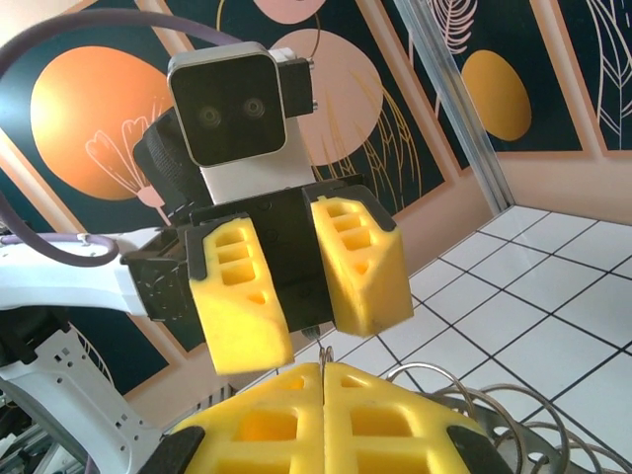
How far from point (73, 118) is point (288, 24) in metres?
0.419

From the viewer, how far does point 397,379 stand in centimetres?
57.3

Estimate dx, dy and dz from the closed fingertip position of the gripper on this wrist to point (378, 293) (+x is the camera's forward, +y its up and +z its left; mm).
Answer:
(27, 18, -17)

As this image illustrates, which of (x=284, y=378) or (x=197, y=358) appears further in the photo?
(x=197, y=358)

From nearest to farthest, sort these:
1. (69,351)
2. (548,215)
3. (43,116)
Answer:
(69,351) < (43,116) < (548,215)

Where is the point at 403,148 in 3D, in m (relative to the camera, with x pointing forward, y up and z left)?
(0.812, 0.193, -0.183)

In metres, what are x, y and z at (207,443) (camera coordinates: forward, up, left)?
(0.059, -0.031, 0.016)

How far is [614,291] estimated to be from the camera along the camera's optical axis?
0.494m

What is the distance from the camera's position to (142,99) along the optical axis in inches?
27.15

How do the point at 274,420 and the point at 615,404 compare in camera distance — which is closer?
the point at 274,420

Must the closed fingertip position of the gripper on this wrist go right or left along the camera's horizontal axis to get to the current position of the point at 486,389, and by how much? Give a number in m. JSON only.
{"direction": "right", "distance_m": 0.203}

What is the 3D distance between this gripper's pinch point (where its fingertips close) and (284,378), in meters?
0.015

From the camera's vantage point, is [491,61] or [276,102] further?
[491,61]

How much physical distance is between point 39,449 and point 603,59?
147.5cm

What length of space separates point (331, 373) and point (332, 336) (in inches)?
27.95

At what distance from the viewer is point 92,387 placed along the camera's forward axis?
17.00 inches

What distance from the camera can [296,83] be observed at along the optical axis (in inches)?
6.60

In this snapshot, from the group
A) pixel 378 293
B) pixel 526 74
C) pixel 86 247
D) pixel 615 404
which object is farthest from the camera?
pixel 526 74

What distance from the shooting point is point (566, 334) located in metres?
0.480

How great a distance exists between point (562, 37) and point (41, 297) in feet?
2.264

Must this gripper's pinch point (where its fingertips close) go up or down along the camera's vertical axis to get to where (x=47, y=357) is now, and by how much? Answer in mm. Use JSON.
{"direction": "down", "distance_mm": 86}

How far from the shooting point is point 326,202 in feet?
0.535

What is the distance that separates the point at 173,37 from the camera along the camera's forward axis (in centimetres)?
67.9

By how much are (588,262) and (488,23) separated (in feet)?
1.340

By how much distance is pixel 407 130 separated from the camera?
0.806 m

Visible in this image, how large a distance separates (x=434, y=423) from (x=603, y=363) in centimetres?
47.7

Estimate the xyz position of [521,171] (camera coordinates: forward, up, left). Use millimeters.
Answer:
(772, 139, -411)
